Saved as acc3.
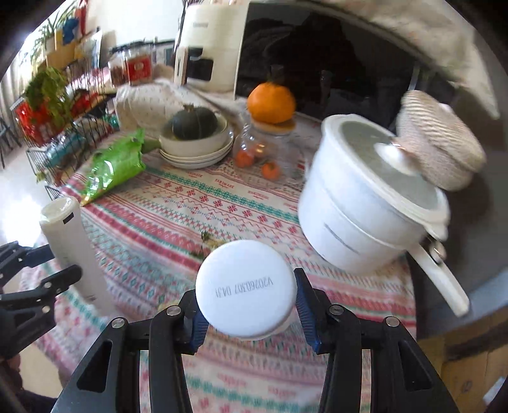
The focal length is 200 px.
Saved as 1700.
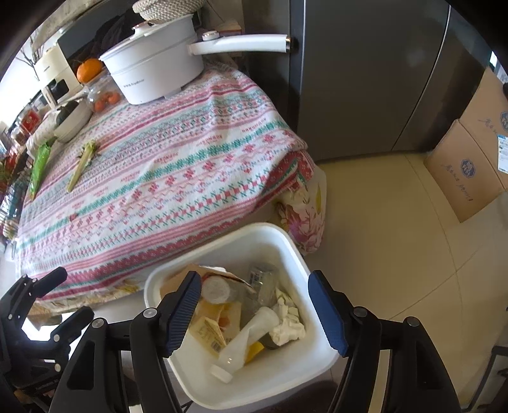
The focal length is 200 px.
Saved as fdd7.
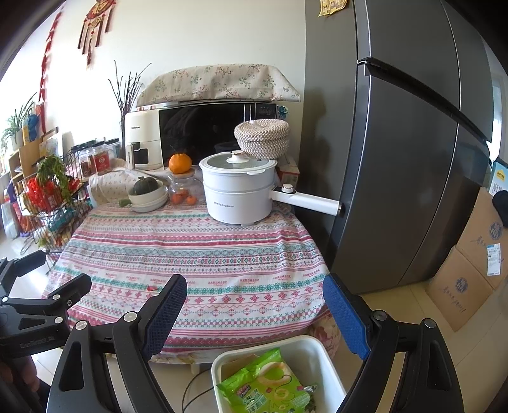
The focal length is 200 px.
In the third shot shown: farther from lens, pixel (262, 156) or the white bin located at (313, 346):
Pixel (262, 156)
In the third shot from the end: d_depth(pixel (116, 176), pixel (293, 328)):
45 millimeters
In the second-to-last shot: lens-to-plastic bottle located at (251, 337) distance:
305 millimeters
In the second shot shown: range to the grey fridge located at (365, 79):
294 millimeters
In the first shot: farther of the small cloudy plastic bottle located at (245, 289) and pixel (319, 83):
Pixel (319, 83)
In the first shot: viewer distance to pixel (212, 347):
214 millimeters
